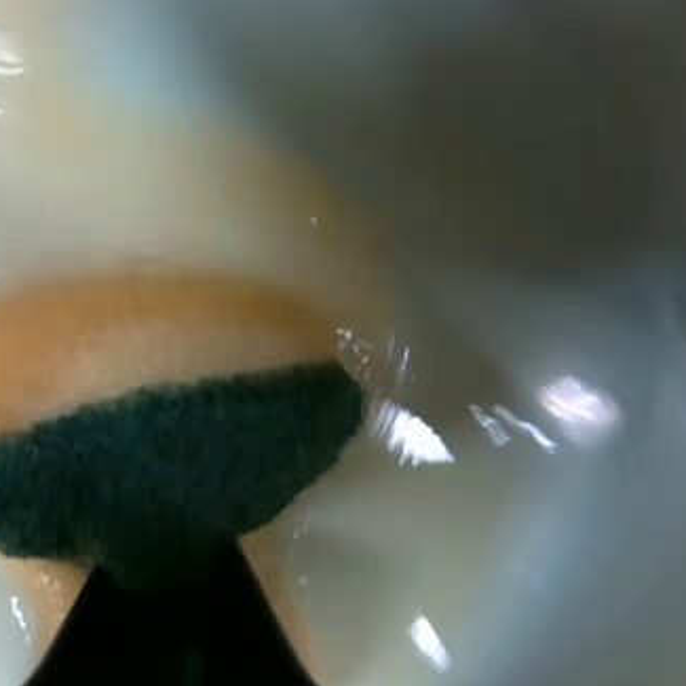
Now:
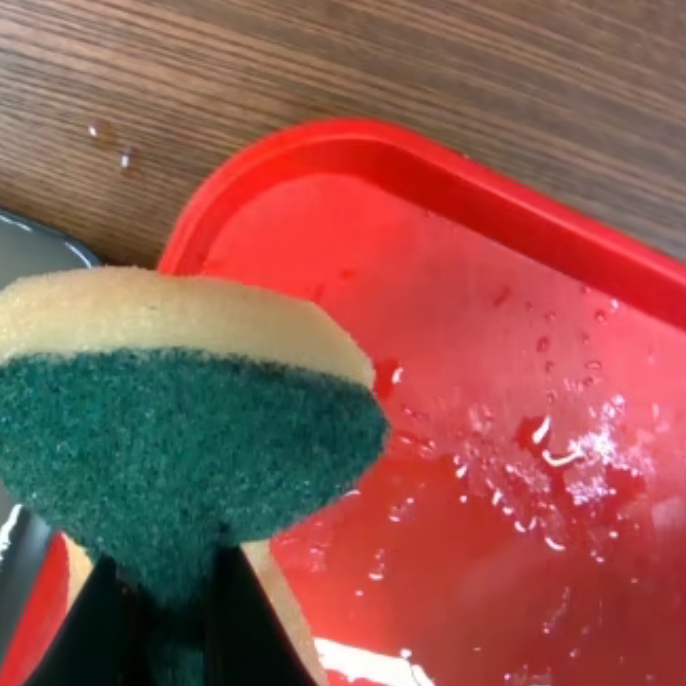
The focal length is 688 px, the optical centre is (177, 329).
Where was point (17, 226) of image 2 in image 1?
out of view
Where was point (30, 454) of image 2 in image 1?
moved
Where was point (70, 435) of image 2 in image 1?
moved
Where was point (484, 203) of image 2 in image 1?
out of view
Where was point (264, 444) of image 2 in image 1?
moved
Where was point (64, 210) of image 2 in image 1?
out of view
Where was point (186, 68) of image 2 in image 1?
out of view
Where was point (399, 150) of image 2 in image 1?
out of view
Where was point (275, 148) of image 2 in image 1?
out of view
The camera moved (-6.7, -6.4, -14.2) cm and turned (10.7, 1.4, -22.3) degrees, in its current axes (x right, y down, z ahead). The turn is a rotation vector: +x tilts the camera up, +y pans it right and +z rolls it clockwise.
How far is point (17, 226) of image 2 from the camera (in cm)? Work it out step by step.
Same point in image 1: out of view, so can't triangulate
Depth by eye ≈ 19.3 cm
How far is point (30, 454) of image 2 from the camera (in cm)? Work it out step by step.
Same point in image 1: it moved, so can't triangulate
Depth by eye ≈ 8.1 cm
